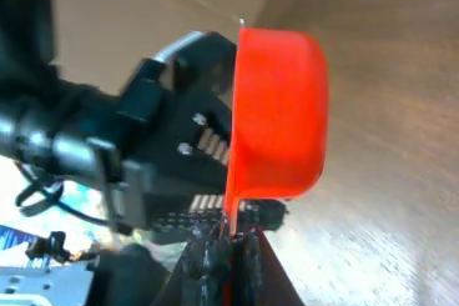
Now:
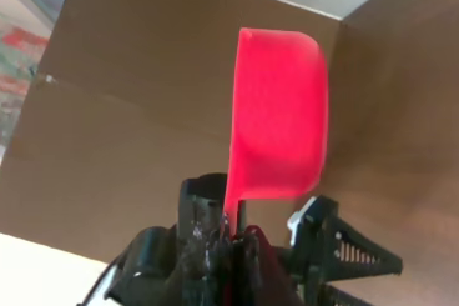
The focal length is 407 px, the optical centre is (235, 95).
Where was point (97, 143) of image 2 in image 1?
out of view
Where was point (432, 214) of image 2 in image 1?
[388, 92]
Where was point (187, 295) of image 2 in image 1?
on the gripper
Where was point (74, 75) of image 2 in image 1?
out of view
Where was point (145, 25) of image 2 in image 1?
out of view
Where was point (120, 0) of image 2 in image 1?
out of view
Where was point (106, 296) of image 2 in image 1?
out of view
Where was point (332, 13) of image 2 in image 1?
out of view
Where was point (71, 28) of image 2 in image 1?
out of view
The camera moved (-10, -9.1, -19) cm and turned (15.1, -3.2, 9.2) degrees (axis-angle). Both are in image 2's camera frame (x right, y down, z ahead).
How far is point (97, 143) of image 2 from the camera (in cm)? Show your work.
In image 1: out of view, so can't triangulate
Depth: about 104.8 cm
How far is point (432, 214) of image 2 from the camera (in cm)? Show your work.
In image 1: (388, 92)
Lens distortion: small
Corrected for the turn = (388, 92) rotated by (-15.1, 3.2, -9.2) degrees = (425, 174)
Parallax in y = 174 - 214 = -40 px
Pixels from centre = 174 - 95 = 79 px
Depth = (focal length * move down - pixels from centre * move ahead) / parallax = (407 * (-9.1) - 79 * (-19)) / (-40) = (-3703.7 - (-1501)) / (-40) = -2202.7 / (-40) = 55.1 cm
